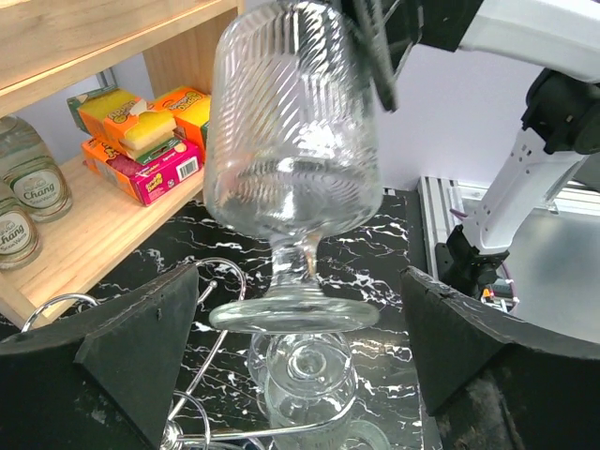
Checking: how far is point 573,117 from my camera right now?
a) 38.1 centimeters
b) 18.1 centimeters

a)

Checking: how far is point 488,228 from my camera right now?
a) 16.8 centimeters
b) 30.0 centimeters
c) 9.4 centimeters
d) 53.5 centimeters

d)

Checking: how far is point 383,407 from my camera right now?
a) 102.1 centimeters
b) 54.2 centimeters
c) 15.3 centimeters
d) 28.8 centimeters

b)

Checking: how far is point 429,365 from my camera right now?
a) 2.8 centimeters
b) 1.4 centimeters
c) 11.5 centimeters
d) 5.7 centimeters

c)

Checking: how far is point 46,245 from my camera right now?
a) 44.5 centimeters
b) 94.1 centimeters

a)

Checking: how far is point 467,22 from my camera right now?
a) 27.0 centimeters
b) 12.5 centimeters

a)

